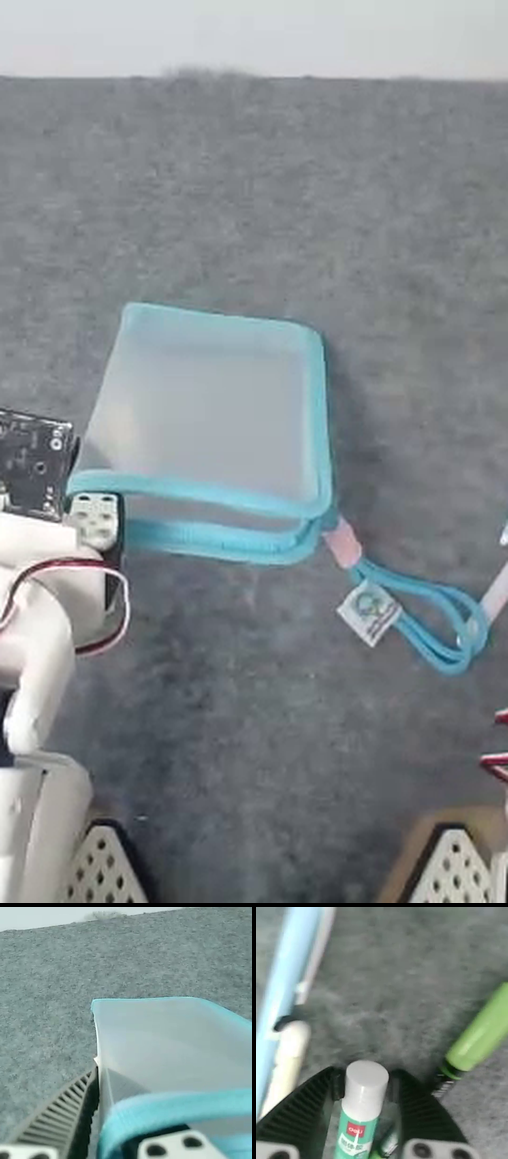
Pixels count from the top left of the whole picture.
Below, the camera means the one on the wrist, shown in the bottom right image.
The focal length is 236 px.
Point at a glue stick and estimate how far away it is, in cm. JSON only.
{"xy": [360, 1112], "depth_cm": 11.4}
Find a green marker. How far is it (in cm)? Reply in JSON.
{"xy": [484, 1030], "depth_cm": 10.1}
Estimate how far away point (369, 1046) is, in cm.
11.5
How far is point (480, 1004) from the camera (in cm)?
10.3
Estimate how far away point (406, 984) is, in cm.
10.0
